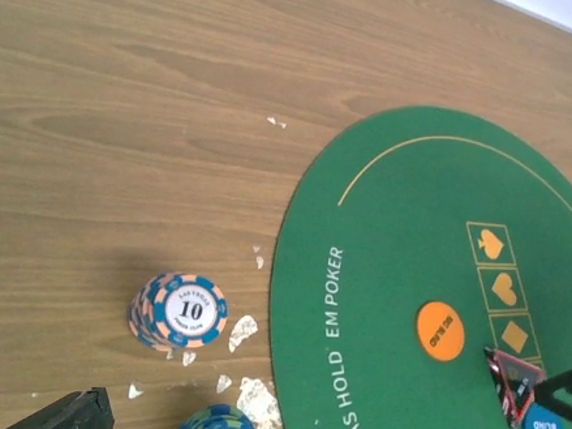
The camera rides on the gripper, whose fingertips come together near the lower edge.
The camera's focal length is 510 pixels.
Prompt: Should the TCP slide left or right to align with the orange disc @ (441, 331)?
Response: Right

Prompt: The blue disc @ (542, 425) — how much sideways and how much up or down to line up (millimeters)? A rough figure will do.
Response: 172 millimetres to the right / 265 millimetres down

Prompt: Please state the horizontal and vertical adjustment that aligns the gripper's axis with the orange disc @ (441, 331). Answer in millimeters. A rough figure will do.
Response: 80 millimetres to the right / 180 millimetres down

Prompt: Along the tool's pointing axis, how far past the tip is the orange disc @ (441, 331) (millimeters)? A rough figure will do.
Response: Around 275 millimetres

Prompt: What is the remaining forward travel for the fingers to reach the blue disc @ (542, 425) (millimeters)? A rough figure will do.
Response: Around 255 millimetres

